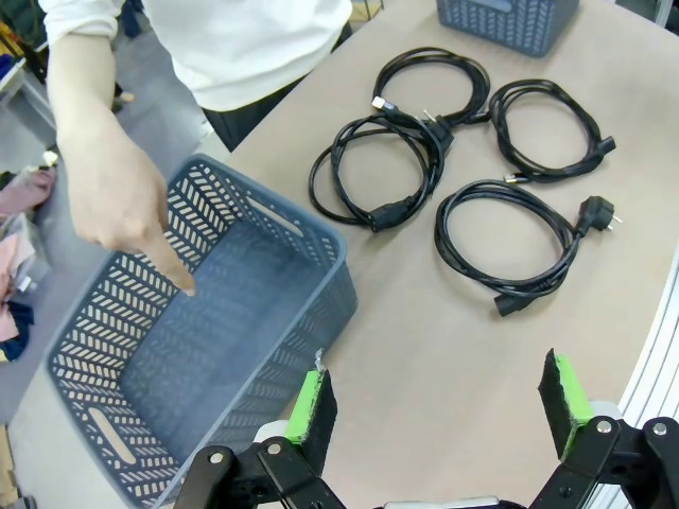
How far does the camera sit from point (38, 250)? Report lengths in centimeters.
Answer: 181.1 centimeters
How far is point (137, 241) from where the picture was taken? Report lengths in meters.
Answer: 0.271 meters
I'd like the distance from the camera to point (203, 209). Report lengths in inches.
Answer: 17.1 inches
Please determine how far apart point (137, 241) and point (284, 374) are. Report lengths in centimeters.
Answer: 16.8 centimeters
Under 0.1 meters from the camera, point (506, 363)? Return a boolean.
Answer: False
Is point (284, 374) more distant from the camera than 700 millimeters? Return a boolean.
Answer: False
